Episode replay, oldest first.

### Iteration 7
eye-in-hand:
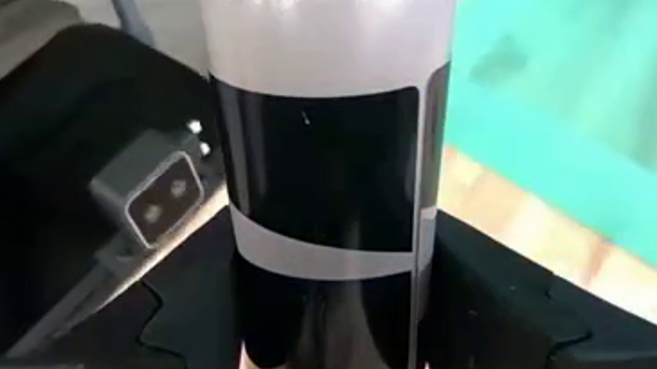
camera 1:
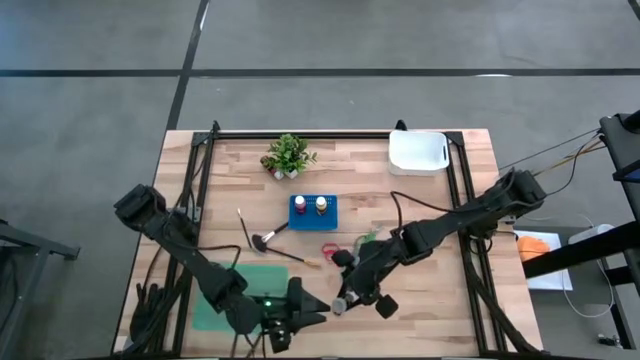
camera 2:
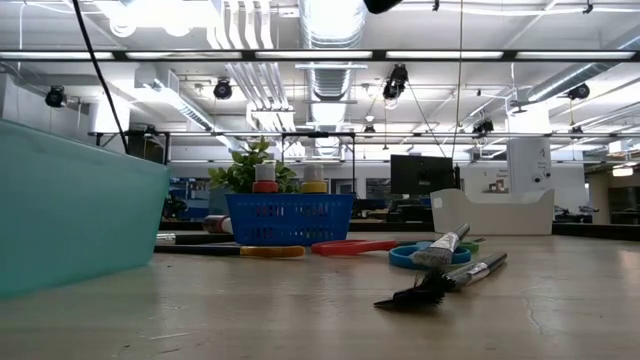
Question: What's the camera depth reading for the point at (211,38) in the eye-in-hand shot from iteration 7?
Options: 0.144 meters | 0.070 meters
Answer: 0.070 meters

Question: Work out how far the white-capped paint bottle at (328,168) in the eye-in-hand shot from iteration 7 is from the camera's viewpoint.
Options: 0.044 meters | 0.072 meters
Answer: 0.072 meters


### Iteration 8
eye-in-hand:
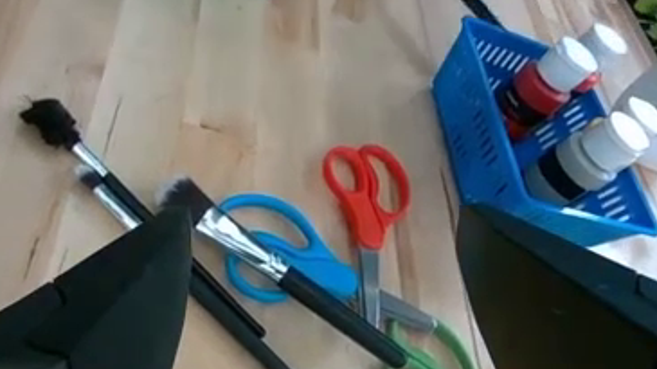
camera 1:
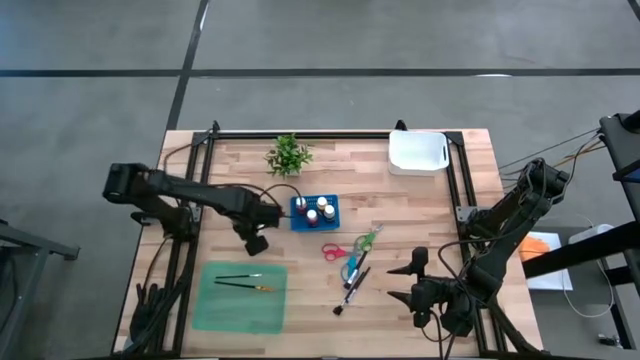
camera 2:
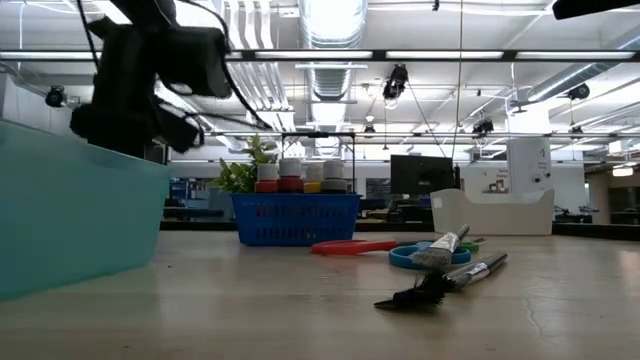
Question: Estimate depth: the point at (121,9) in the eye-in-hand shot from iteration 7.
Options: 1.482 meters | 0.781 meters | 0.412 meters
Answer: 0.781 meters

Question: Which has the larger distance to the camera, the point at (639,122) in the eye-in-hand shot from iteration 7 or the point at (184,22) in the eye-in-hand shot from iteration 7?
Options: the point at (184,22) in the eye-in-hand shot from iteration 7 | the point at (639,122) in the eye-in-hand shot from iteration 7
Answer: the point at (184,22) in the eye-in-hand shot from iteration 7

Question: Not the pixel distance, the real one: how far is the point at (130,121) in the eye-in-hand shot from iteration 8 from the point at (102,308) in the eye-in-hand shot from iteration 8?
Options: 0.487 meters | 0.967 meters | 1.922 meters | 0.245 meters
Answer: 0.245 meters

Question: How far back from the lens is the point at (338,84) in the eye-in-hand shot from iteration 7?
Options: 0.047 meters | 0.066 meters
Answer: 0.066 meters

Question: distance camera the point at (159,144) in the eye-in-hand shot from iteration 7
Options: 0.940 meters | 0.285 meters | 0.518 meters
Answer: 0.285 meters

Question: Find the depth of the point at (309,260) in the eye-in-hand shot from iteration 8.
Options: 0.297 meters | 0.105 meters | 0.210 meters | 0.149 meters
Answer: 0.297 meters

